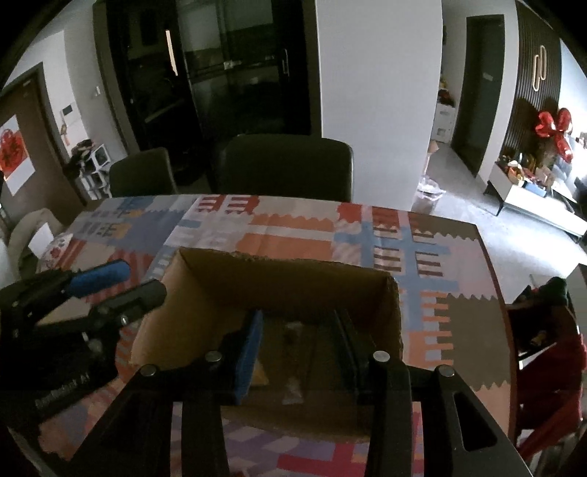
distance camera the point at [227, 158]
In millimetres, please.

596 millimetres, roughly.

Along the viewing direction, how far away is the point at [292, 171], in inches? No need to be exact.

22 inches from the camera.

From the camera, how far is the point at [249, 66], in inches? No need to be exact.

Somewhere near 36 inches.

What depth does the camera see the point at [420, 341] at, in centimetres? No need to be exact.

Around 29 centimetres.

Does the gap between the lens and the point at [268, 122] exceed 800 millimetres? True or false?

true

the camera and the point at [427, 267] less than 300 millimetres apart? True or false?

false

